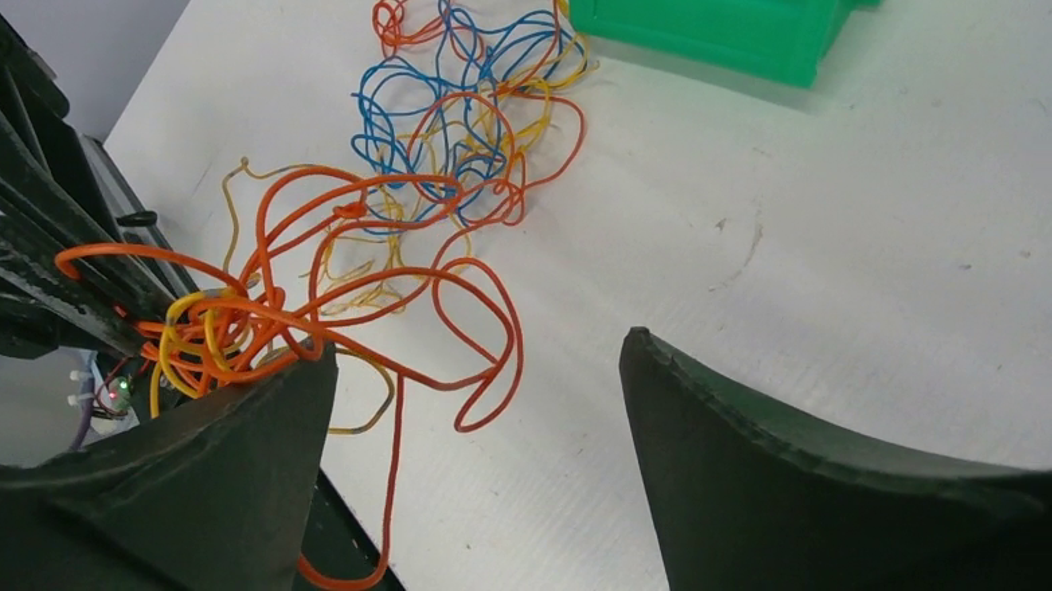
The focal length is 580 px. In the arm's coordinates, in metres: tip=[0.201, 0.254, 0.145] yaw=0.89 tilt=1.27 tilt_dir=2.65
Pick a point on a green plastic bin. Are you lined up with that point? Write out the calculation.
Green plastic bin: at (740, 7)
Spot straight below the gripper: (633, 388)
Offset right in the image ≈ 0.073 m
Offset up in the image ≈ 0.139 m
Image right, in the arm's axes = (cos(yaw), sin(yaw)) = (cos(0.89), sin(0.89)) = (0.629, 0.777)
Image up, in the arm's axes = (-sin(yaw), cos(yaw)) = (-0.777, 0.629)
Move = offset right · image right + offset up · image up = 0.073 · (0.629, 0.777) + 0.139 · (-0.777, 0.629) = (-0.062, 0.144) m
New position = tip + move = (0.201, 0.254) + (-0.062, 0.144) = (0.139, 0.398) m
Length of the move = √((-0.062)² + 0.144²) = 0.157 m
Lined up (within 0.02 m)? 0.157 ≥ 0.02, so no
